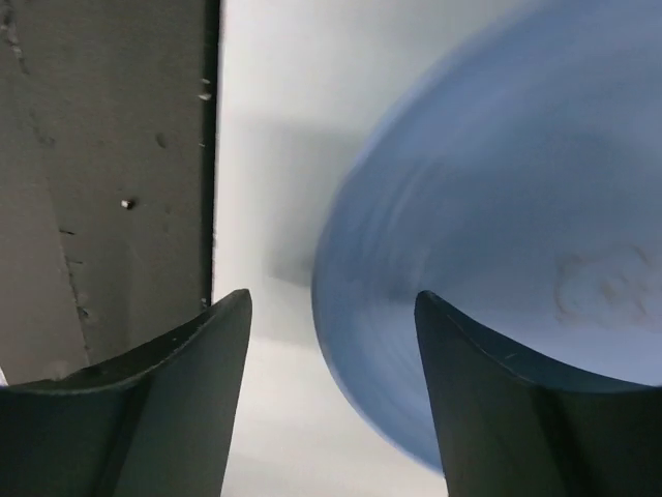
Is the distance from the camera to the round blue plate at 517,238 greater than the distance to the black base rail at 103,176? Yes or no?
No

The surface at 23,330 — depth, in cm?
~21.6 cm

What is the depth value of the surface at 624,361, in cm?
~15.0 cm

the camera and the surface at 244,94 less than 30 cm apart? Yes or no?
Yes

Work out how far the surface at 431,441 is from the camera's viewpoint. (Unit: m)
~0.166 m

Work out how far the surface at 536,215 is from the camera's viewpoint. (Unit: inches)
~5.0 in

